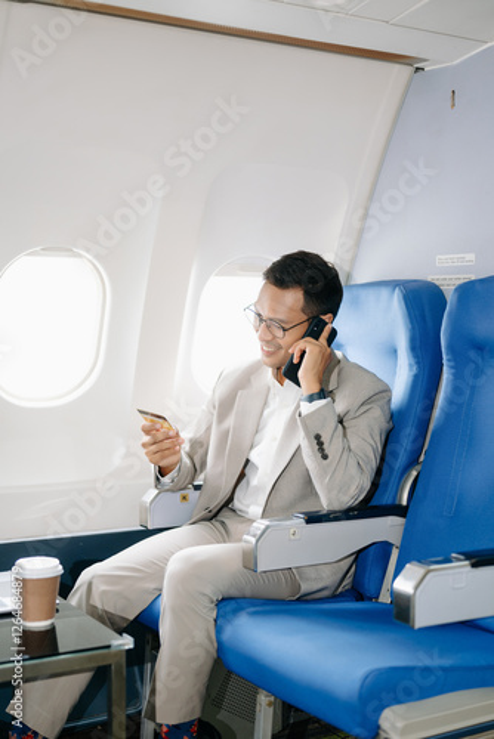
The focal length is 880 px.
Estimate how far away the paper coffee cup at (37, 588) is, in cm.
210.0
